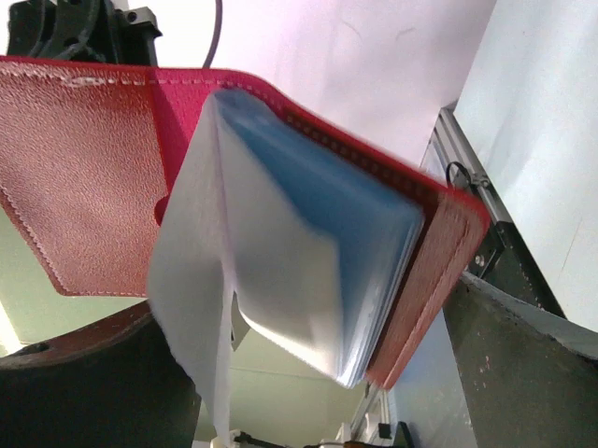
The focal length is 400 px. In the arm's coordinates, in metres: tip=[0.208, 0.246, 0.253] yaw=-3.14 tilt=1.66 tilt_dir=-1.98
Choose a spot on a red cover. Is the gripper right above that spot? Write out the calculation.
Red cover: at (71, 128)
Spot straight below the gripper: (330, 271)
Gap right in the picture ≈ 0.038 m, ignoring height (the point only appears left of the landing spot because of the viewpoint)
Gap up in the picture ≈ -0.010 m, ignoring height (the point only appears above the landing spot because of the viewpoint)
Picture right, in the arm's axes = (cos(yaw), sin(yaw)) = (cos(-3.14), sin(-3.14)) = (-1.000, -0.002)
Picture up, in the arm's axes = (-sin(yaw), cos(yaw)) = (0.002, -1.000)
Move = gap right × picture right + gap up × picture up = 0.038 × (-1.000, -0.002) + (-0.010) × (0.002, -1.000) = (-0.038, 0.010) m
Goal = tip + move = (0.208, 0.246) + (-0.038, 0.010) = (0.170, 0.256) m
Distance to move = √((-0.038)² + 0.010²) = 0.039 m
Lined up (within 0.02 m)? 0.039 ≥ 0.02, so no
